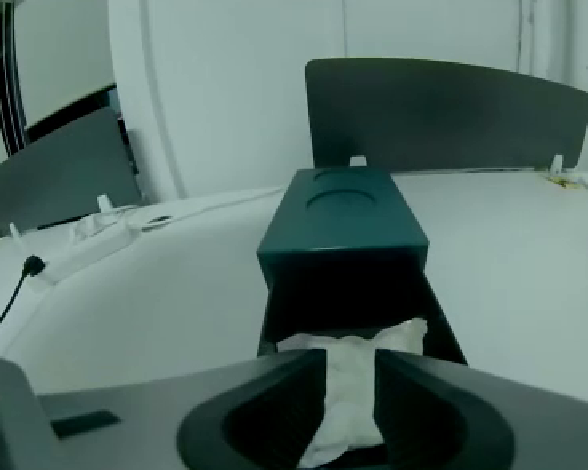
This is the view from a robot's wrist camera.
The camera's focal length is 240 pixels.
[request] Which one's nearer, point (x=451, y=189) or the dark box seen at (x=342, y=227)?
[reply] The dark box seen at (x=342, y=227).
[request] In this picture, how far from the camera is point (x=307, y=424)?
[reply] 0.08 m.
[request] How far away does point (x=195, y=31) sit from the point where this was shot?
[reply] 0.47 m.
